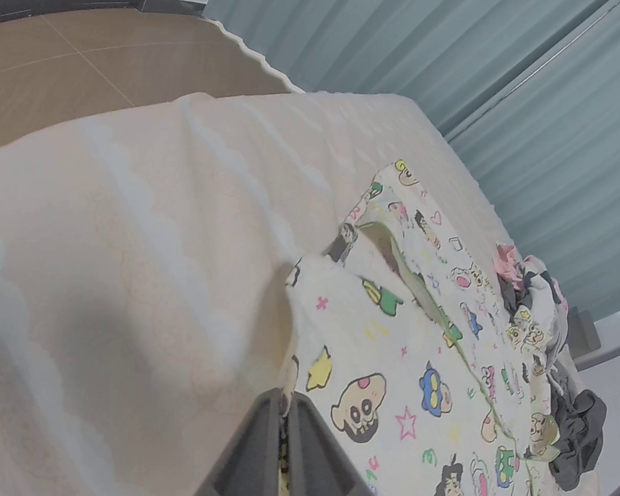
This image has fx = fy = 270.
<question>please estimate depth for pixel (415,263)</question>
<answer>About 287 millimetres</answer>
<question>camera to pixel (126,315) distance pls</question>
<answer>About 93 millimetres</answer>
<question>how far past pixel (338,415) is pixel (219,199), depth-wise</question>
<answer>About 30 millimetres</answer>
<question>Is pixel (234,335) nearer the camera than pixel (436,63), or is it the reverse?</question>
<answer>Pixel (234,335)</answer>
